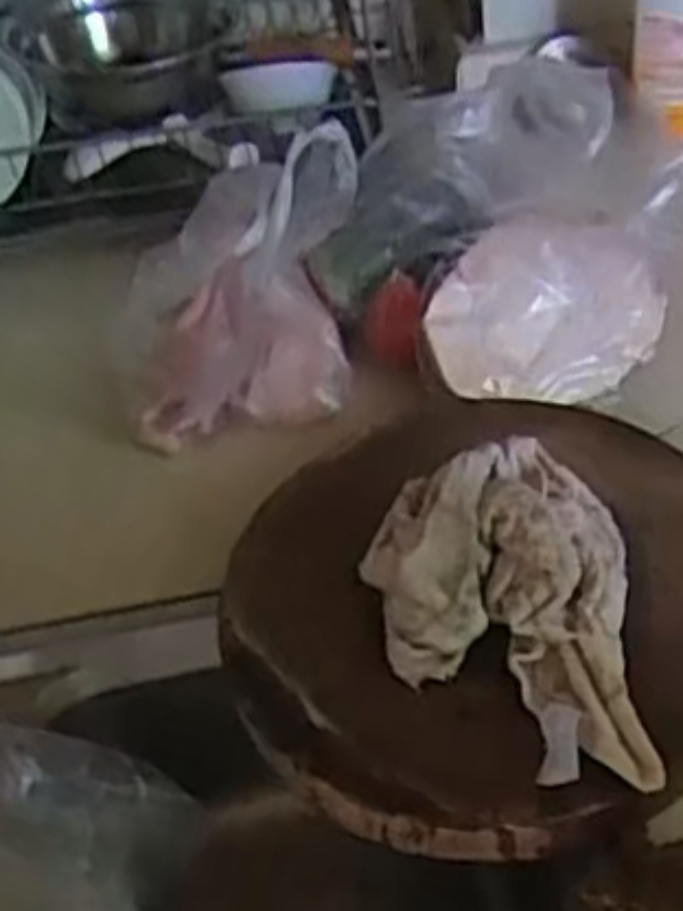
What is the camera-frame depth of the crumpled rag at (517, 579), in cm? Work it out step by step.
Opposite edges: (537, 441), (537, 782)
Actual size across the line of sight ≈ 17.9 cm
Size in the image = 782 - 441 = 341 px
Focal length ≈ 1240 px
Depth = focal length · actual size / size in the image = 1240 · 17.9 / 341 = 65.1 cm
